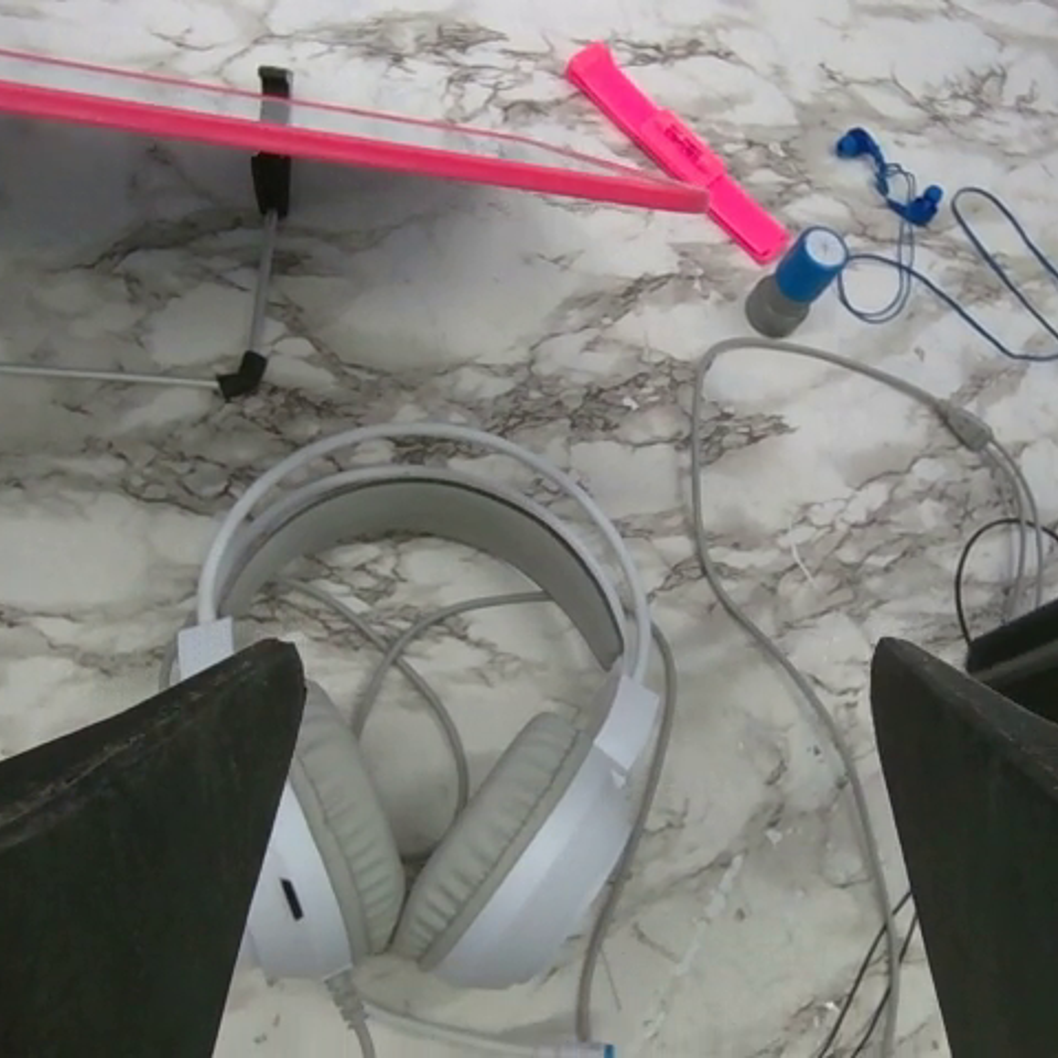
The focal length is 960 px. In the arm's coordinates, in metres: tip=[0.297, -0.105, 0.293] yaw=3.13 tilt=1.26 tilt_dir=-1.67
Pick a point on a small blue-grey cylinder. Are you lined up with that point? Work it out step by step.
Small blue-grey cylinder: at (803, 274)
Going straight down, the gripper lands at: (421, 818)
Gap right in the picture ≈ 0.165 m
Gap up in the picture ≈ 0.264 m
Picture right, in the arm's axes = (cos(yaw), sin(yaw)) = (cos(3.13), sin(3.13)) = (-1.000, 0.012)
Picture up, in the arm's axes = (-sin(yaw), cos(yaw)) = (-0.012, -1.000)
Move = gap right * picture right + gap up * picture up = 0.165 * (-1.000, 0.012) + 0.264 * (-0.012, -1.000) = (-0.168, -0.262) m
Goal = tip + move = (0.297, -0.105) + (-0.168, -0.262) = (0.129, -0.367) m
Length of the move = sqrt((-0.168)^2 + (-0.262)^2) = 0.311 m
Lined up (within 0.02 m)? 0.311 >= 0.02, so no
